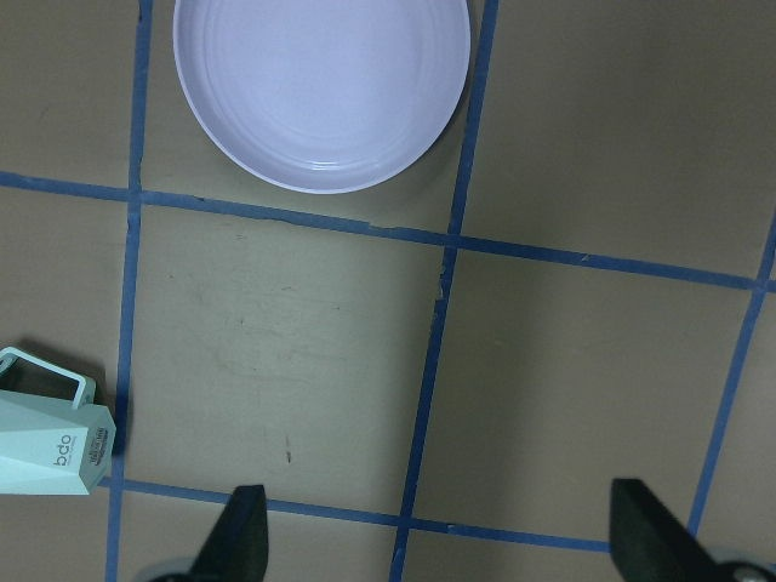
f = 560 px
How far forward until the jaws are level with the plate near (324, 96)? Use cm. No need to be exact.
The plate near (324, 96) is 26 centimeters ahead.
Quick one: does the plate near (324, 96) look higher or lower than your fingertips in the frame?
In the frame, the plate near (324, 96) appears higher than the fingertips.
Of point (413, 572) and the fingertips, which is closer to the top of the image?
The fingertips are closer to the top edge than point (413, 572).
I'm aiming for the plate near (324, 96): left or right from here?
The plate near (324, 96)? left.
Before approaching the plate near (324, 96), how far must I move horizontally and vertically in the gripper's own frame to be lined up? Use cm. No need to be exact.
The gripper should go 6 centimeters left and 17 centimeters up.
